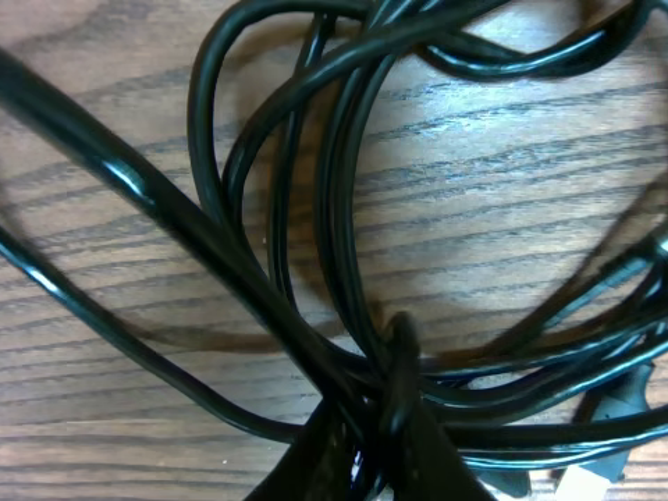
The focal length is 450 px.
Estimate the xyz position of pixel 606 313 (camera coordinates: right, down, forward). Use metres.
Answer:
(0.077, 0.018, 0.120)

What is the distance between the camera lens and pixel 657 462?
13.1cm

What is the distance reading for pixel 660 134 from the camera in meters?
0.108

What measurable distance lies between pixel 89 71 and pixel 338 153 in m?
0.065

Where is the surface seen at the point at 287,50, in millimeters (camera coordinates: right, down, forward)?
(-11, -49, 112)

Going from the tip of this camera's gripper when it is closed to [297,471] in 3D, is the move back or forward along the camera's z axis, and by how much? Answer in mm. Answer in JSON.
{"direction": "back", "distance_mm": 33}

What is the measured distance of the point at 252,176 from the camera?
120mm

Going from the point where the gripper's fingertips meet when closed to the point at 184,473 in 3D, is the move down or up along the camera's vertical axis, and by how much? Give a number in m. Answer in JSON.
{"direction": "down", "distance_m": 0.035}

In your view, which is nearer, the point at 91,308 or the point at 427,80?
the point at 427,80

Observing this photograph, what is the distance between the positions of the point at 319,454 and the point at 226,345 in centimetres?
7.3

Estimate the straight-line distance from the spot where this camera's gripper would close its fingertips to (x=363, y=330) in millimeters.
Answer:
28

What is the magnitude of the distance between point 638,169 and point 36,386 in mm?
179

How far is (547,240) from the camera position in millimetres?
117

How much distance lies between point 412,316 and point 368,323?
14mm

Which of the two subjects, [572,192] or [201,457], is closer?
[572,192]

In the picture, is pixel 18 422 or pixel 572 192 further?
pixel 18 422

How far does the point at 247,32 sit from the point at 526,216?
85 millimetres

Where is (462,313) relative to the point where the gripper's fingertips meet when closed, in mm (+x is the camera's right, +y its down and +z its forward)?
(27, -16, 29)

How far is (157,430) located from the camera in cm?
14.1

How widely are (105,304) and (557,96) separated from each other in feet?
0.437

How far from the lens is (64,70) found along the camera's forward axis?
11.8 cm

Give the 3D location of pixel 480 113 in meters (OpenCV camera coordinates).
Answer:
(0.037, -0.035, 0.111)

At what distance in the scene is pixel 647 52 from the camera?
0.104 meters

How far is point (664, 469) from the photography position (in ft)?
0.430

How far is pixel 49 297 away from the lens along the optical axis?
5.23 inches
